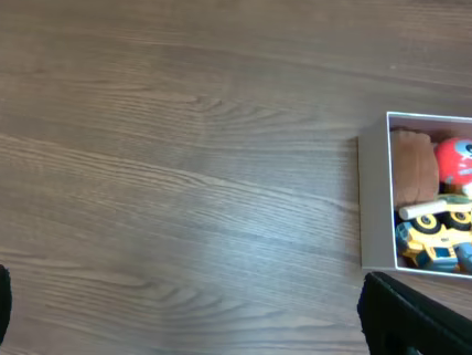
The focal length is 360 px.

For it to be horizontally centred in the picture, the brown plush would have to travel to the left.
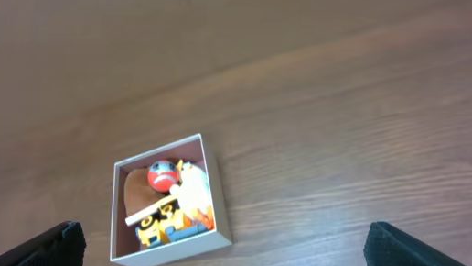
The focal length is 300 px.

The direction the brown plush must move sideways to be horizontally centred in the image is right.
